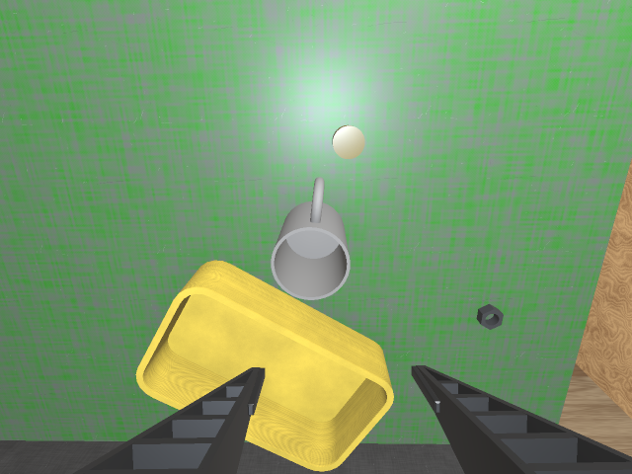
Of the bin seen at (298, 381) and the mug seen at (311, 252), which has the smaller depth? When the bin seen at (298, 381) and the mug seen at (311, 252) are compared by distance to the camera, the closer is the mug.
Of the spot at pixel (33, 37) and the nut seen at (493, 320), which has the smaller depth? When the spot at pixel (33, 37) and the nut seen at (493, 320) are compared by distance to the camera, the closer is the spot at pixel (33, 37).
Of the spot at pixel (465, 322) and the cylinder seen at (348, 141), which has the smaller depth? When the spot at pixel (465, 322) and the cylinder seen at (348, 141) are compared by distance to the camera, the closer is the cylinder seen at (348, 141).
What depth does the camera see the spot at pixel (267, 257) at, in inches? Relative to the camera, the spot at pixel (267, 257) sits at a depth of 16.9 inches.
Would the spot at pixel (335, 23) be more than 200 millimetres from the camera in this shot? yes
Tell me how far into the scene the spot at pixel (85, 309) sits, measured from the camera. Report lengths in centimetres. The distance from the camera to the spot at pixel (85, 309) is 46.0 centimetres.
